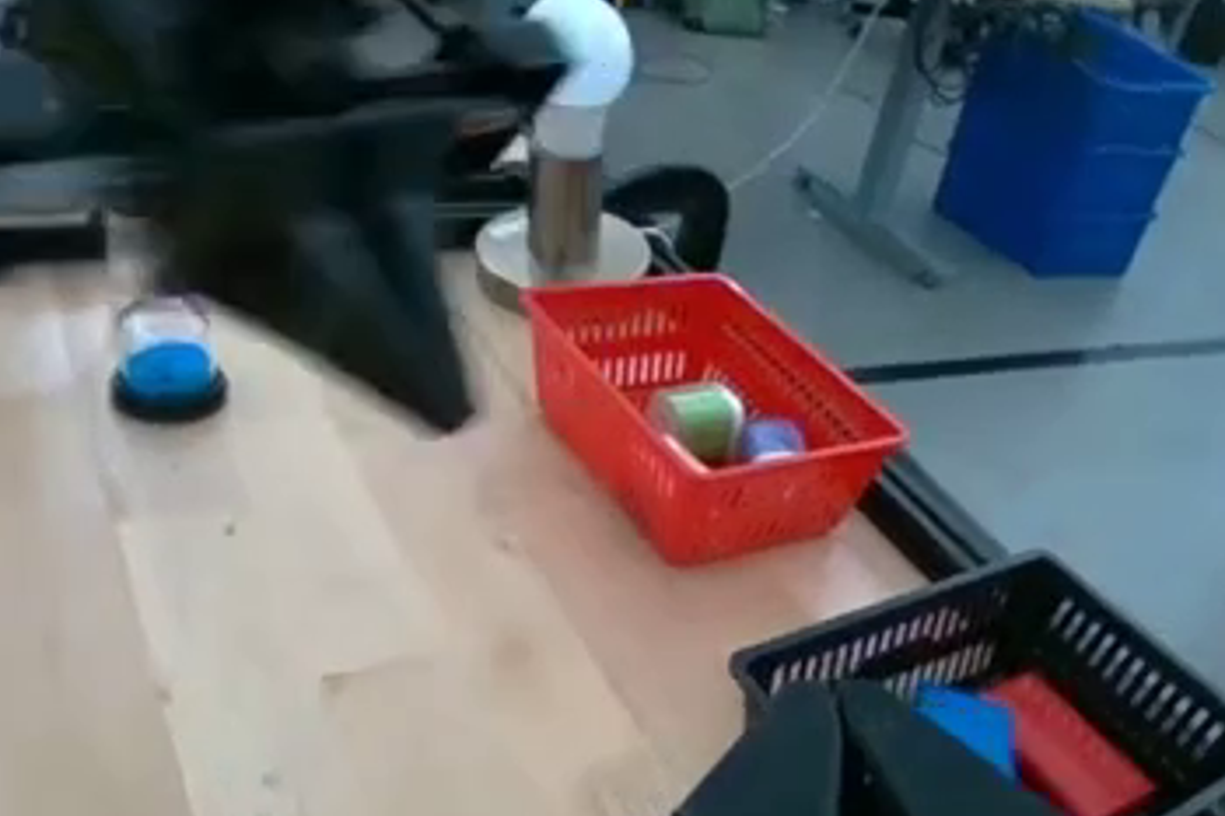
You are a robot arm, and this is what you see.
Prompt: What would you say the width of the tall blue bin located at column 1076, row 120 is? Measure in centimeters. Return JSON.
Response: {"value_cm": 59.9}

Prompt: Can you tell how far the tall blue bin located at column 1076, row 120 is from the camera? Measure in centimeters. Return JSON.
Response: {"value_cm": 296.4}

